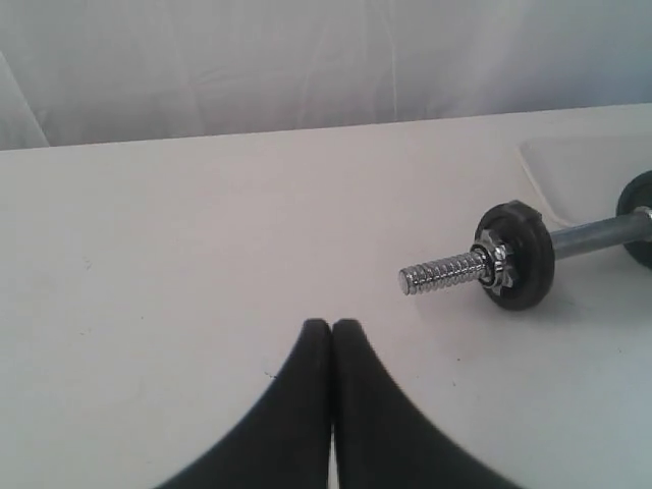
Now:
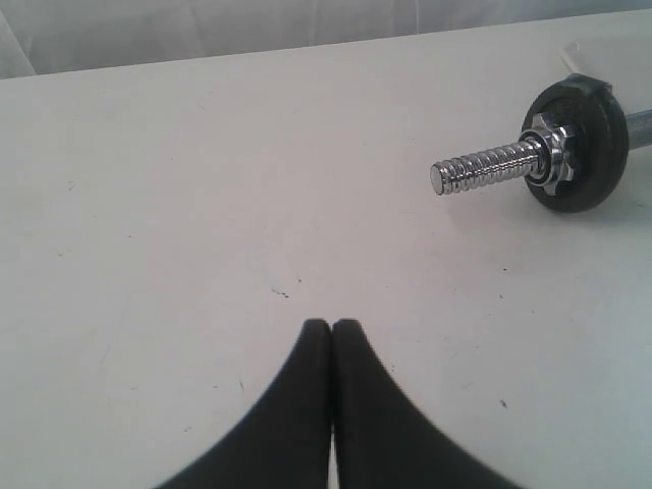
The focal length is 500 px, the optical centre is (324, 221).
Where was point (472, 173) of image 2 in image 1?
[431, 279]
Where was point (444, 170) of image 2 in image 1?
[409, 276]
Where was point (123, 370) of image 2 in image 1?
[140, 446]
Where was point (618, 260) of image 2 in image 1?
[549, 354]
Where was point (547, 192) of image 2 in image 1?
[495, 292]
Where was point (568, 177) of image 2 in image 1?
[509, 285]
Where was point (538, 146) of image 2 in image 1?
[484, 257]
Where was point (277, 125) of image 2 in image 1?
[270, 210]
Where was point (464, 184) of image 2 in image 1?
[425, 288]
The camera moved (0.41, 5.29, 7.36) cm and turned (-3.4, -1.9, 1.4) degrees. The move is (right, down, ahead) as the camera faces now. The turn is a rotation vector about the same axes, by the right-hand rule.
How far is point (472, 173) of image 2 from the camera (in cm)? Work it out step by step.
Same point in image 1: (431, 279)
Lens distortion: small
Without the rotation = (431, 279) rotated by (3.4, 1.9, -1.4) degrees = (449, 247)
Disparity in y = 247 - 173 = 74 px
Pixels from centre = 247 - 221 = 26 px
Depth = (focal length * move down - pixels from centre * move ahead) / disparity = (500 * 5.29 - 26 * 7.36) / 74 = (2645 - 191.36) / 74 = 2453.64 / 74 = 33.2 cm
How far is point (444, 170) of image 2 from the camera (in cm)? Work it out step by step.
Same point in image 1: (409, 276)
Lens distortion: small
Without the rotation = (409, 276) rotated by (3.4, 1.9, -1.4) degrees = (427, 244)
Disparity in y = 244 - 170 = 74 px
Pixels from centre = 244 - 221 = 23 px
Depth = (focal length * move down - pixels from centre * move ahead) / disparity = (500 * 5.29 - 23 * 7.36) / 74 = (2645 - 169.28) / 74 = 2475.72 / 74 = 33.5 cm
